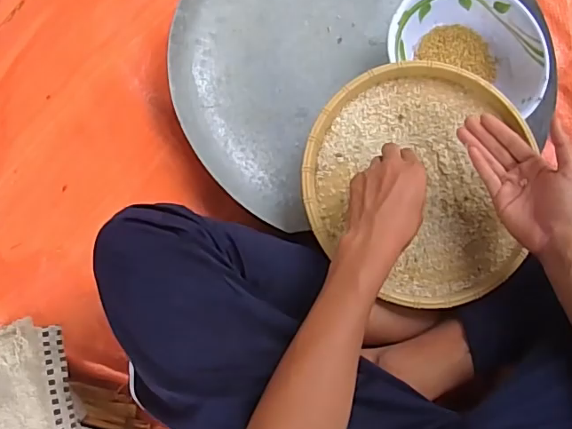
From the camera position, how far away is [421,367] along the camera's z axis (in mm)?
553

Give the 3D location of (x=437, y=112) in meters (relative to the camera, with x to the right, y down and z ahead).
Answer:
(0.173, -0.117, 0.600)

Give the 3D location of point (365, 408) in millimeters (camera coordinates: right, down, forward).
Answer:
(74, 170, 461)

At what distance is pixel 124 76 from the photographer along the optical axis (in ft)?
2.394

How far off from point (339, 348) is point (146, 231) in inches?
8.77

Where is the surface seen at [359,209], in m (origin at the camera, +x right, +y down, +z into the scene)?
(0.070, -0.005, 0.518)

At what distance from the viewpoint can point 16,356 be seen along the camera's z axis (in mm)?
620

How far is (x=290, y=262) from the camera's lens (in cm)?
58.2

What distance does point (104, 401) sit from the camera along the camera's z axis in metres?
0.634

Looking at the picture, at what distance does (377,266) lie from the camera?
0.473 m

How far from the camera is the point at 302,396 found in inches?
16.16

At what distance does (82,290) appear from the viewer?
69.9 cm

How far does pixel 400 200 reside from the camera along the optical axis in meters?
0.504
